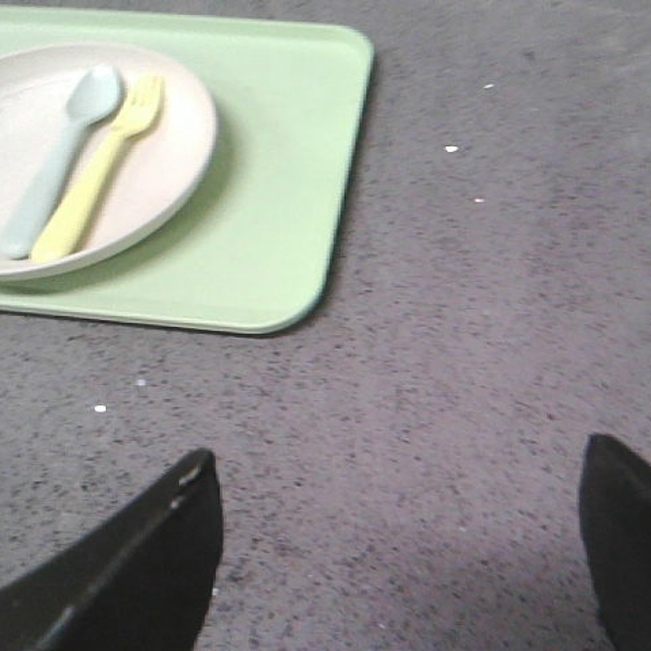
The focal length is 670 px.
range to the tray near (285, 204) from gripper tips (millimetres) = 304
